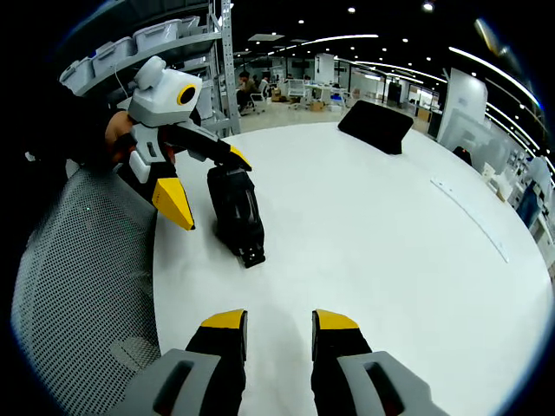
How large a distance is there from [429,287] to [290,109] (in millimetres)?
4048

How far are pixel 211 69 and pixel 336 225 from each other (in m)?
1.604

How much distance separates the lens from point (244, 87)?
307.5cm

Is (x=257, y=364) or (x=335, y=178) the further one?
(x=335, y=178)

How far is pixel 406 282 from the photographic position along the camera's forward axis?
0.554 ft

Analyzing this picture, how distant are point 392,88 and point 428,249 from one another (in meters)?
6.234

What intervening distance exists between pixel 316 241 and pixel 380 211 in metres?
0.125

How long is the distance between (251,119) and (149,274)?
3.467m

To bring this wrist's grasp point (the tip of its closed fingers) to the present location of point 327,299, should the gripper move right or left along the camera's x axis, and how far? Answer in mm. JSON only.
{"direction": "right", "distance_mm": 43}

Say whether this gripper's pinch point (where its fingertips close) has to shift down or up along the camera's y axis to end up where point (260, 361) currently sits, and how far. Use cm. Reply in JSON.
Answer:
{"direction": "down", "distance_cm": 6.3}

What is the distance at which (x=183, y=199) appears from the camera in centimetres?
14.2

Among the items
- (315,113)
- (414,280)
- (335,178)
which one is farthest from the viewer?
(315,113)

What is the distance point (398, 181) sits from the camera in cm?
32.0

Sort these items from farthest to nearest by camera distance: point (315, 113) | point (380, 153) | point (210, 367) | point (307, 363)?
point (315, 113), point (380, 153), point (307, 363), point (210, 367)

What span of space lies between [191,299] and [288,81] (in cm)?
424.4

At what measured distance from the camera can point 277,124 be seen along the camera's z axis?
265.5cm

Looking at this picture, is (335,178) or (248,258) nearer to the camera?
(248,258)

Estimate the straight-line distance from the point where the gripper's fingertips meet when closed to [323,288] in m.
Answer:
0.066

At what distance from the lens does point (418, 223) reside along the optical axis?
0.236 meters

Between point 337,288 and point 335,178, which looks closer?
point 337,288

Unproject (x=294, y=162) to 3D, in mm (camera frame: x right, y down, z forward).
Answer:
(30, -117, 363)

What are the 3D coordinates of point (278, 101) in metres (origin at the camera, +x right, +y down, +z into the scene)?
(-0.023, -2.734, 3.632)

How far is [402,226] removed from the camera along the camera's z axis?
232 mm

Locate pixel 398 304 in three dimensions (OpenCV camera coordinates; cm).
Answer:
(12.8, 9.2, 15.2)

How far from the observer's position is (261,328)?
0.149m

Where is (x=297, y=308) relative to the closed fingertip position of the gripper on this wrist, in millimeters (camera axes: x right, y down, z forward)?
(13, 24, 36)

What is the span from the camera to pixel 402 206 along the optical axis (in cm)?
26.3
